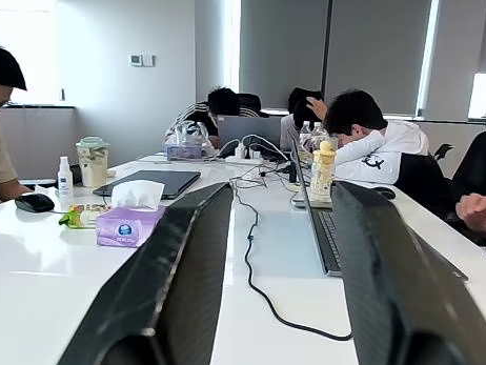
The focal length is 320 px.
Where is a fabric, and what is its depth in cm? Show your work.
Location: (369, 159)
Edge pixels: (369, 133), (394, 182)
Size in pixels = sqrt((394 - 369)^2 + (182 - 133)^2) = 55 px
Real size ≈ 22.7 cm
Depth = focal length * real size / size in pixels = 320 * 22.7 / 55 = 132.1 cm
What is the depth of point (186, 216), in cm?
7.1
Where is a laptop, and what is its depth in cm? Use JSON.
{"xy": [189, 177], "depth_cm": 122.3}
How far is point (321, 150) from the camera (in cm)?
99.9
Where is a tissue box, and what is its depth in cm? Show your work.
Location: (126, 227)
Edge pixels: (130, 209), (131, 246)
Size in pixels = sqrt((131 - 130)^2 + (246 - 209)^2) = 37 px
Real size ≈ 7.3 cm
Depth = focal length * real size / size in pixels = 320 * 7.3 / 37 = 63.1 cm
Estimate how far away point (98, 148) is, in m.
1.014
